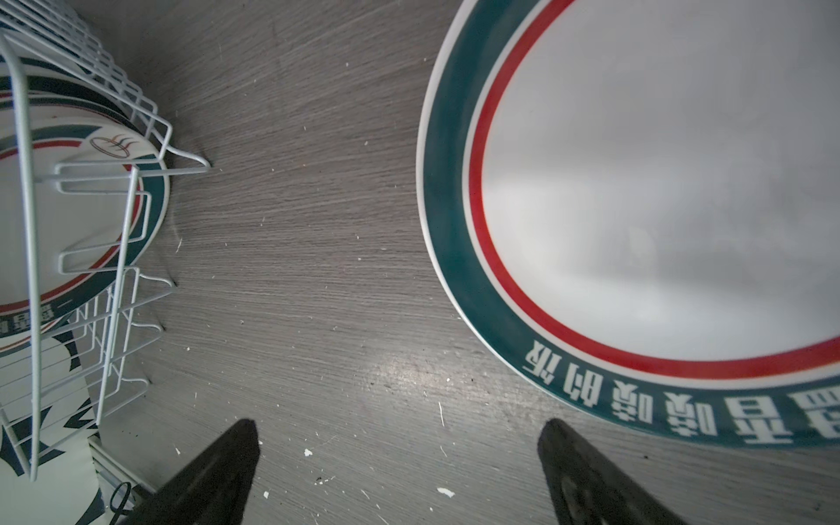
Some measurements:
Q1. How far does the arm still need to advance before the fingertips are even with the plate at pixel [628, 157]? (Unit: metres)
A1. 0.055

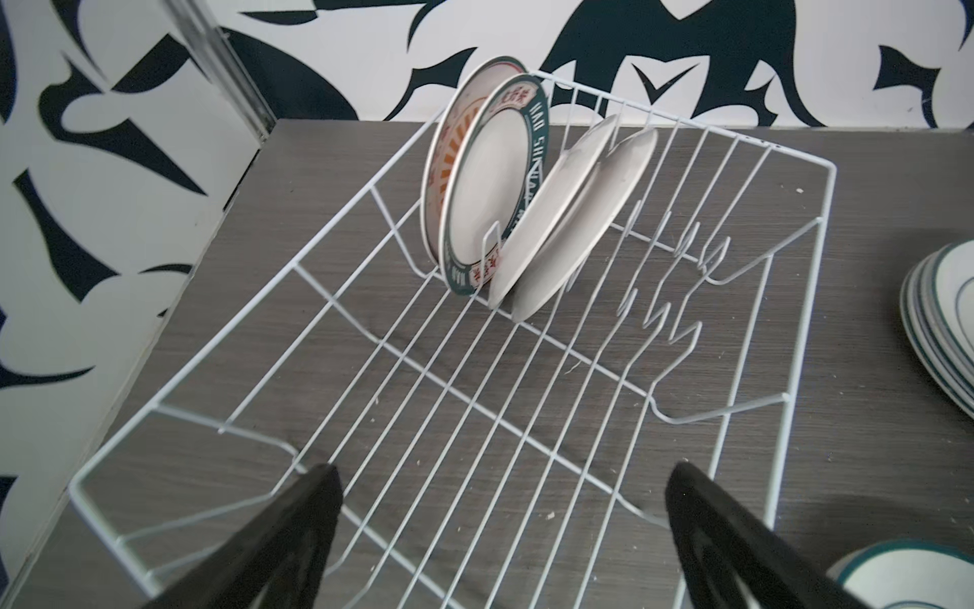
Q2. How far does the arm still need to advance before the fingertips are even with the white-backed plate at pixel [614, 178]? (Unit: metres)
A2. 0.163

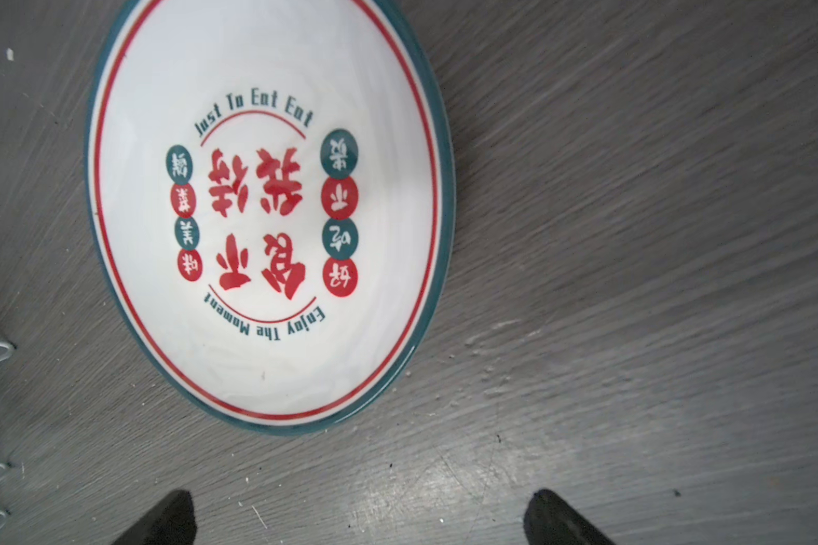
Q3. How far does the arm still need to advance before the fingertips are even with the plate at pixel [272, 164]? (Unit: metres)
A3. 0.106

